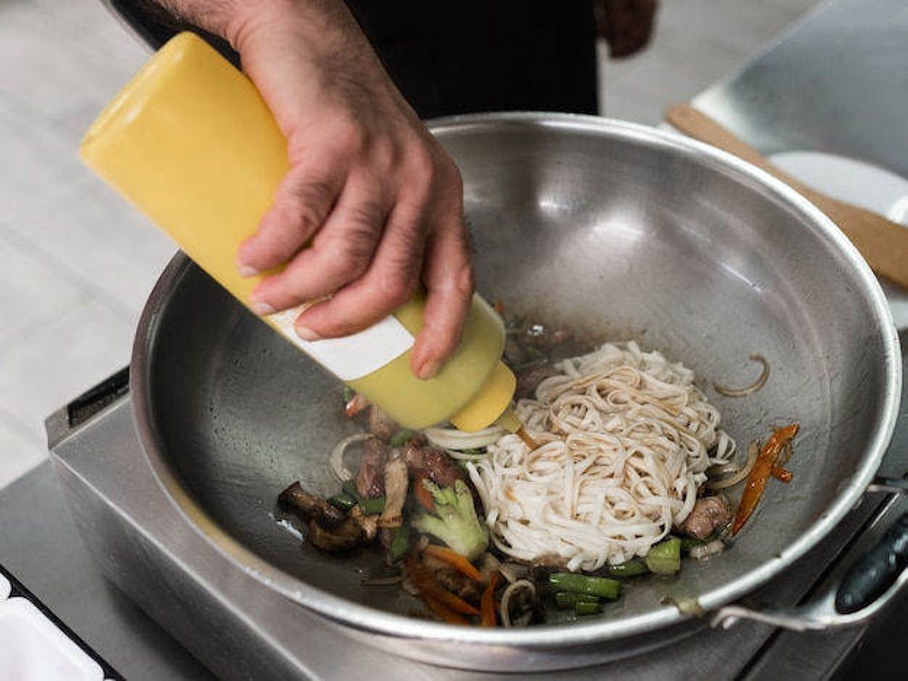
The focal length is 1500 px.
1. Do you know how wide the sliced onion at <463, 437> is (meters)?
0.010 m
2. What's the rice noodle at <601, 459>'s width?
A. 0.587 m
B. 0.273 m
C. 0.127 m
C.
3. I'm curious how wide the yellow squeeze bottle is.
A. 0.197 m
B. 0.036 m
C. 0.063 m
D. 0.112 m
C.
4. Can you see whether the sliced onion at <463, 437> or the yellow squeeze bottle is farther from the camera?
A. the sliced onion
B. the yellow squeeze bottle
A.
